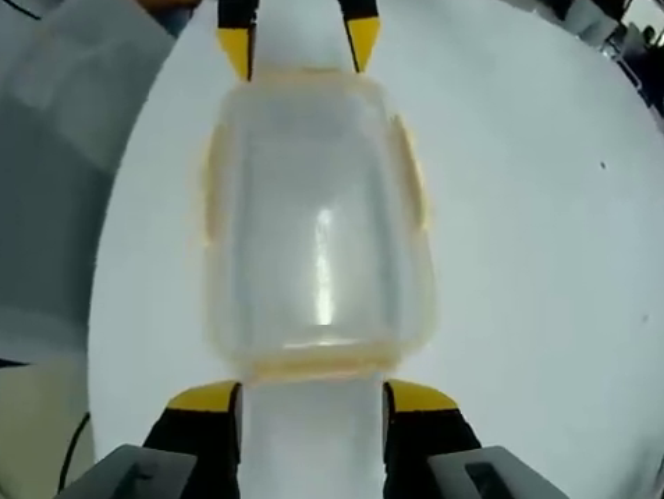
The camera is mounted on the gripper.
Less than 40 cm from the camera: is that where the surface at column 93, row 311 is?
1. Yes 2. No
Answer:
1. Yes
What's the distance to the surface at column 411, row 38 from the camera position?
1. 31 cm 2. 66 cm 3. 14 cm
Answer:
1. 31 cm
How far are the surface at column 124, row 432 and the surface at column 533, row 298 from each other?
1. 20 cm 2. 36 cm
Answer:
2. 36 cm
